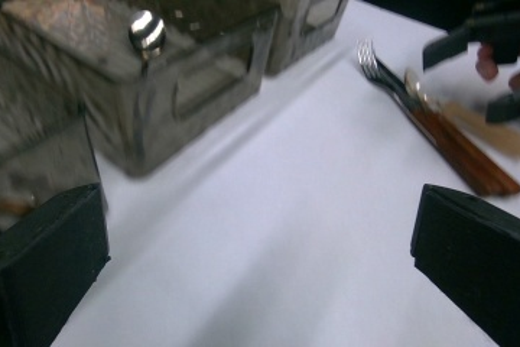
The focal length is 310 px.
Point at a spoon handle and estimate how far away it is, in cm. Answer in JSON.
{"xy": [487, 178], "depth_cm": 23.8}
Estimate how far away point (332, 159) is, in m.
0.248
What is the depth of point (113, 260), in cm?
17.2
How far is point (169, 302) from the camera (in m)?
0.163
